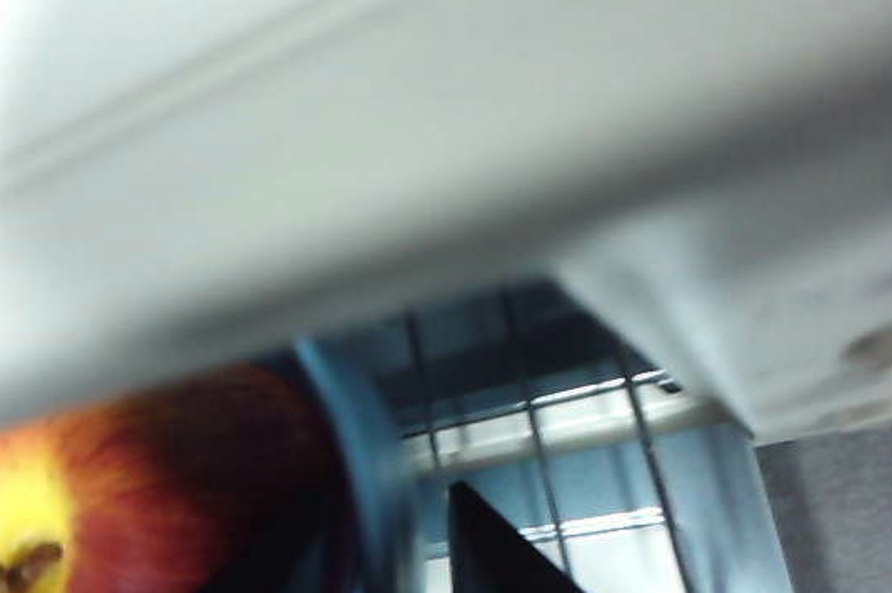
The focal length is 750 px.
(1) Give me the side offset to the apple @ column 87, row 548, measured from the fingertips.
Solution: left: 45 mm
